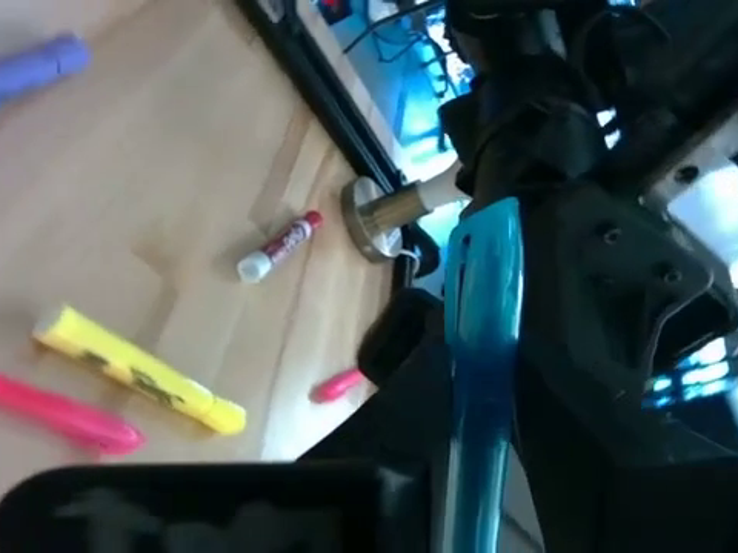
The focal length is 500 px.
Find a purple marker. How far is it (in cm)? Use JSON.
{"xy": [29, 69], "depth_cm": 24.2}
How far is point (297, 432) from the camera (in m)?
0.361
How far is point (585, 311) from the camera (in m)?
0.124
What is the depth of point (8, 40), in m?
0.252
